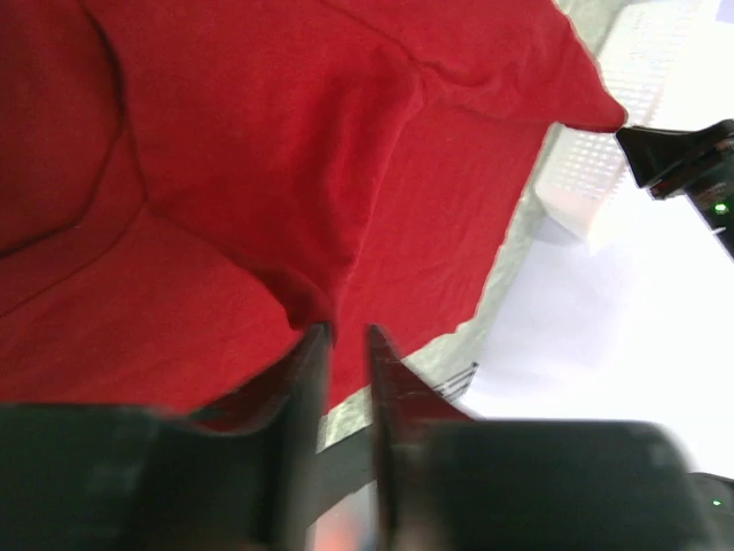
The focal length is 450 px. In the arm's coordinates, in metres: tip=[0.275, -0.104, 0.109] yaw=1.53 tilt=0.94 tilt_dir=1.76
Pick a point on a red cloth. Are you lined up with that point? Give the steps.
Red cloth: pixel (329, 154)
Going straight down, the gripper lands at: (178, 232)
Error right in the image: about 0.076 m
Error up in the image: about 0.014 m
Image right, in the arm's axes = (cos(yaw), sin(yaw)) = (cos(1.53), sin(1.53)) = (0.041, 0.999)
Image up, in the arm's axes = (-sin(yaw), cos(yaw)) = (-0.999, 0.041)
Move = error right * image right + error up * image up = 0.076 * (0.041, 0.999) + 0.014 * (-0.999, 0.041) = (-0.011, 0.076) m
New position = tip + move = (0.275, -0.104) + (-0.011, 0.076) = (0.264, -0.028) m
Length of the move = sqrt((-0.011)^2 + 0.076^2) = 0.077 m
Lined up (within 0.02 m)? 0.077 >= 0.02, so no
